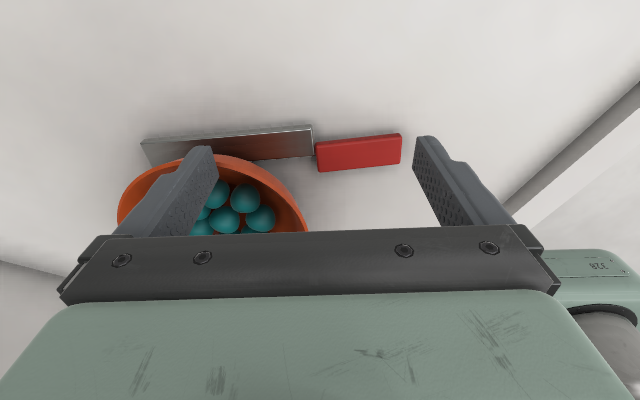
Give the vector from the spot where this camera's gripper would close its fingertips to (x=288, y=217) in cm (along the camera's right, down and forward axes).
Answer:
(-2.1, 3.8, 6.4)

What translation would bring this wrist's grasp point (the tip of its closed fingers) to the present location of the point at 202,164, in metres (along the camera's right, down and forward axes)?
(-0.056, 0.006, -0.016)

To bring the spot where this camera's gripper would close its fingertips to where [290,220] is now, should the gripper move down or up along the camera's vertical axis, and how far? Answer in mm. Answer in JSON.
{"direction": "down", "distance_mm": 40}

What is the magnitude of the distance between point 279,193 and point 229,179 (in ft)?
0.19

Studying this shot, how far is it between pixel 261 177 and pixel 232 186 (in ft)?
0.19

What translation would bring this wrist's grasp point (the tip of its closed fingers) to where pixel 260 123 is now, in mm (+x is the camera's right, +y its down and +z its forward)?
(-37, -28, 36)

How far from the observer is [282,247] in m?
0.07

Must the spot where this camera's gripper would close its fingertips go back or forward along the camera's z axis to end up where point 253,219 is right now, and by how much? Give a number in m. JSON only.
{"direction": "forward", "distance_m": 0.053}

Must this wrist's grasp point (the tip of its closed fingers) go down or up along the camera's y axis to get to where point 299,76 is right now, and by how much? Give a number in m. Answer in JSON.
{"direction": "up", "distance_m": 0.053}

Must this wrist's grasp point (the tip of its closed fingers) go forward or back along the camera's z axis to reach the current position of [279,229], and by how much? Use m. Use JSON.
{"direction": "forward", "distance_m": 0.075}

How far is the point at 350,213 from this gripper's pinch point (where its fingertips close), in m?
0.10

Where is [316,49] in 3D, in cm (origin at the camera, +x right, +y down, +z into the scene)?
(-0.2, -8.9, 17.1)

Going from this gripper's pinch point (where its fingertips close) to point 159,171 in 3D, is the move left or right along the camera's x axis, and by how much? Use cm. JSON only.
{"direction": "left", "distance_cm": 9.0}

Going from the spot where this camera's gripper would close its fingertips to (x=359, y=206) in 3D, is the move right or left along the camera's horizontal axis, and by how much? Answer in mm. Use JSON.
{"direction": "right", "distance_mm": 36}

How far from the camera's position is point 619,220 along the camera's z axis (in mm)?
1370

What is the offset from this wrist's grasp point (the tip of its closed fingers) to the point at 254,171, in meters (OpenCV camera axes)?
(-0.036, 0.007, 0.013)

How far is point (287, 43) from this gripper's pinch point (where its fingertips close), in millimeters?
69

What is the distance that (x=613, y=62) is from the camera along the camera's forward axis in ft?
0.57

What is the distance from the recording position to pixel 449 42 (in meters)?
0.17

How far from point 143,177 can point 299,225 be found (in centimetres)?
10.1
